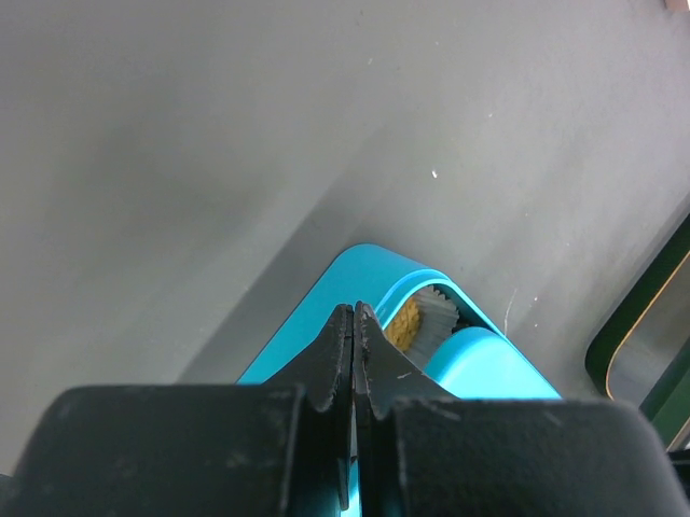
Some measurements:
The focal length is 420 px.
Operator: Where along the depth axis is the white crinkled paper cup at (437, 312), counting from the camera?
[1] 14.4 inches
[2] 8.9 inches
[3] 23.4 inches
Robot: [2]
Operator: So is the surface at (28, 292) further from the camera than 4.2 inches, would you say?
[1] No
[2] Yes
Robot: [2]
Operator: Let me check the distance from the surface at (447, 223) to the white crinkled paper cup at (437, 312).
[1] 3.2 inches
[2] 2.1 inches
[3] 1.4 inches
Robot: [2]
